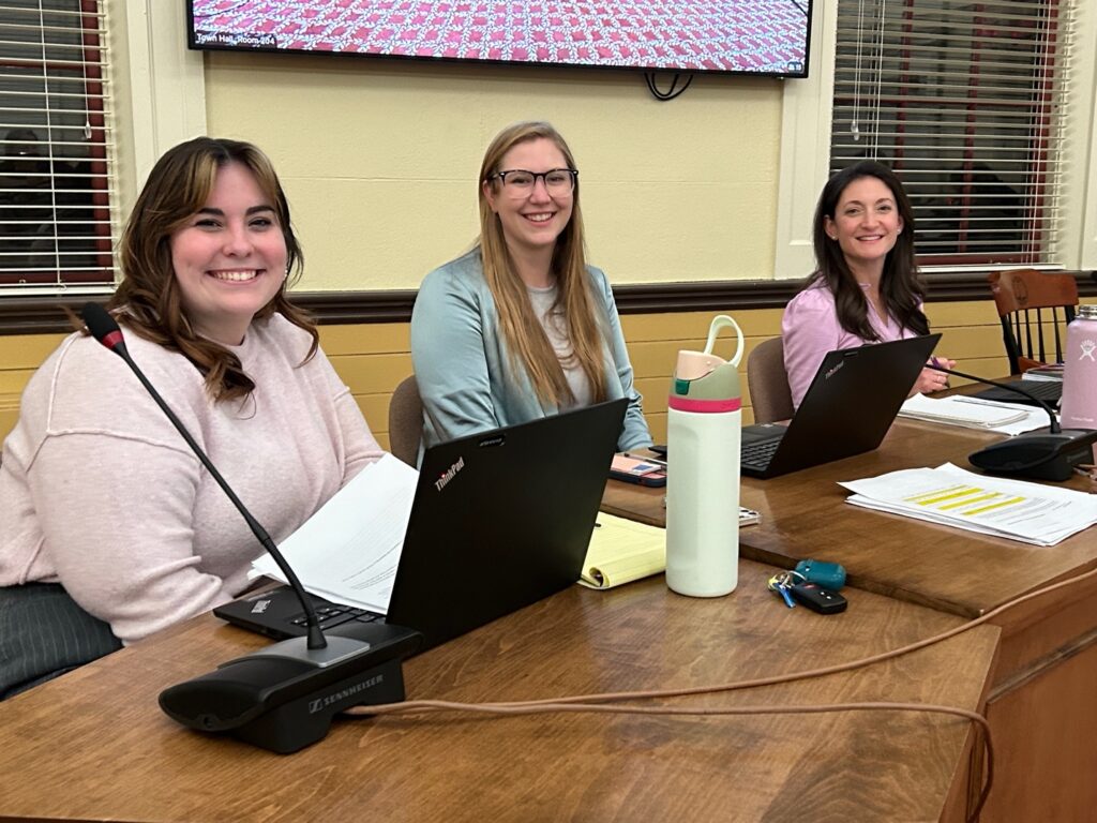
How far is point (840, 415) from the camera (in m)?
1.808
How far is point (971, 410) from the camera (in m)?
2.275
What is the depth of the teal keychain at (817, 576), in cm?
127.5
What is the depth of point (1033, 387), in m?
2.490
